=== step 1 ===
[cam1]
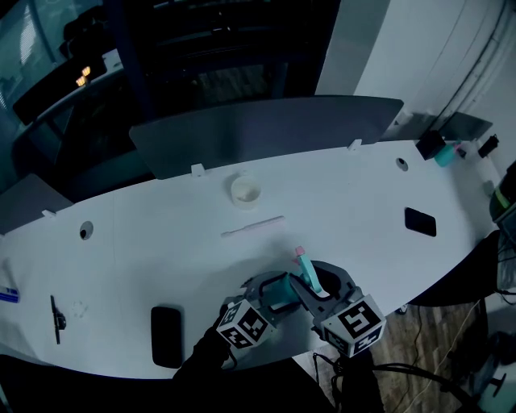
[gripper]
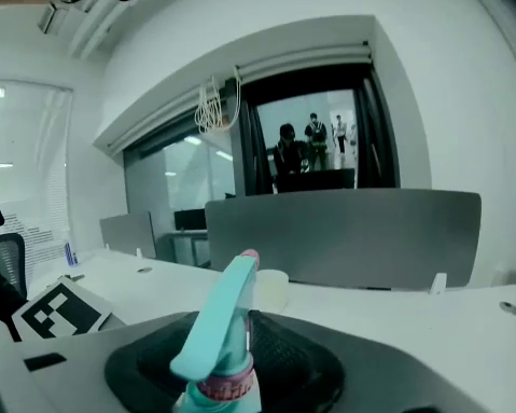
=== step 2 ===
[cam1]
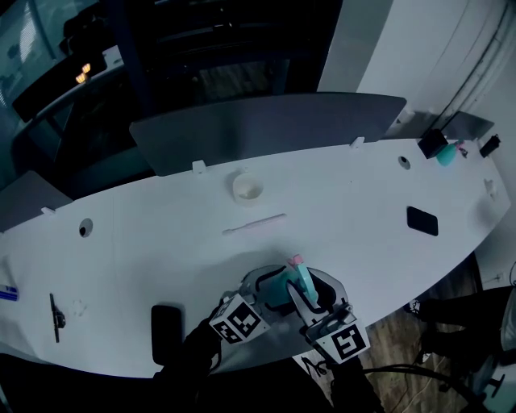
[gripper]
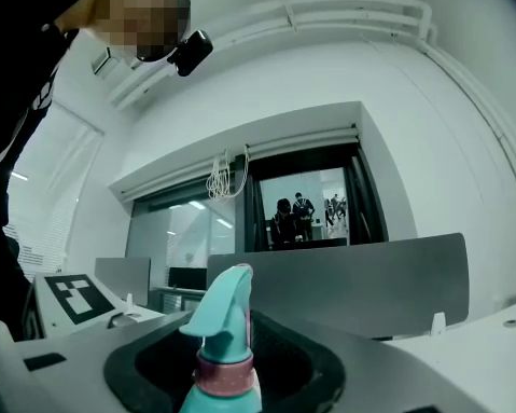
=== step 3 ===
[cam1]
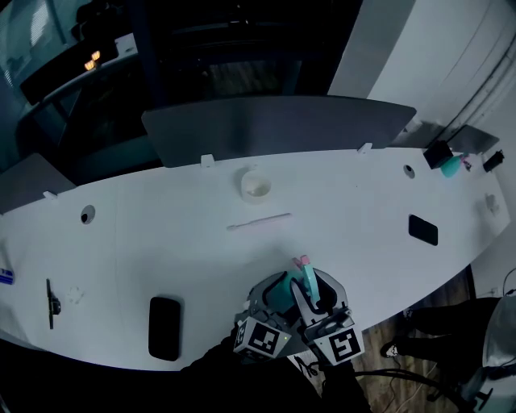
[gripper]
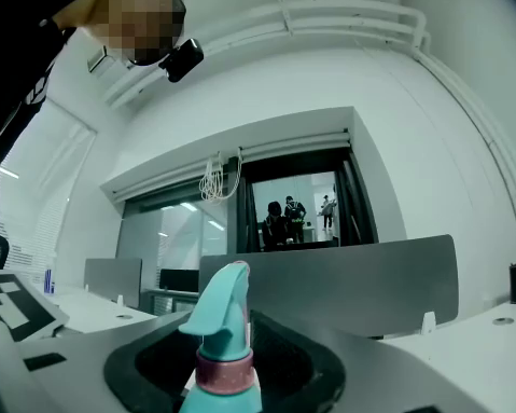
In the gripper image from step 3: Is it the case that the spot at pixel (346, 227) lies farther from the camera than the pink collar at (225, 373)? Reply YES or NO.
YES.
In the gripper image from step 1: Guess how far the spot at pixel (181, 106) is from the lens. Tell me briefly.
Looks like 933 mm.
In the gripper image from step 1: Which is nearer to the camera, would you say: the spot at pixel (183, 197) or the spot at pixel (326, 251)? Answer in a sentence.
It's the spot at pixel (326, 251).
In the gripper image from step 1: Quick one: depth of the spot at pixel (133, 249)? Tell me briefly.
Depth: 733 mm.
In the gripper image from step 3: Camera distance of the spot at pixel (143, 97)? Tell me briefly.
Close to 1676 mm.
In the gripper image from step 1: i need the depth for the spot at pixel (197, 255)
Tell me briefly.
Somewhere near 1511 mm.
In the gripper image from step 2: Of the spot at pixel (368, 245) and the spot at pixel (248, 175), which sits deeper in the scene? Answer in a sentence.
It would be the spot at pixel (248, 175).
